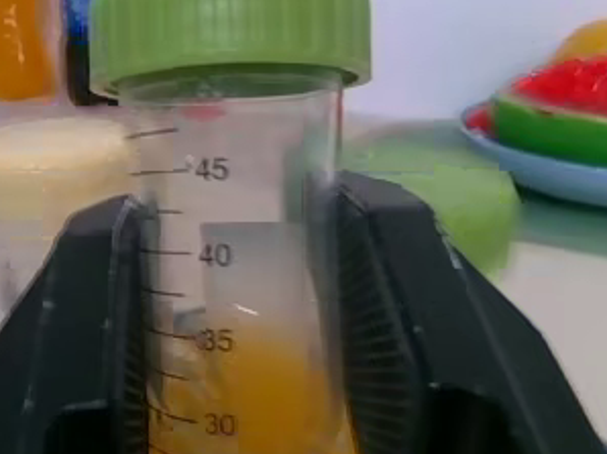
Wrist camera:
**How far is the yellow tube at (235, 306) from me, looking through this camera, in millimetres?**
95

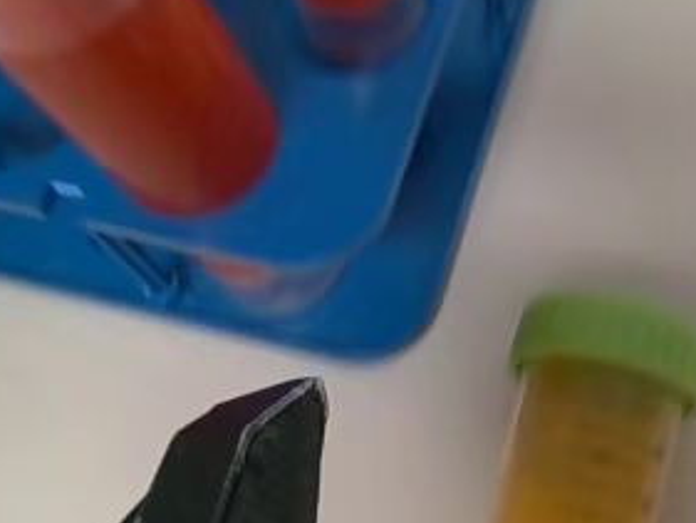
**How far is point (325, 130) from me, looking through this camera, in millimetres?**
163

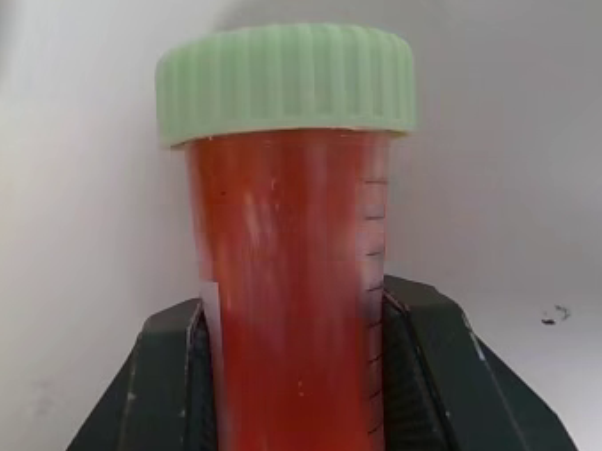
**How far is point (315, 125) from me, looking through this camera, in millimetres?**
79

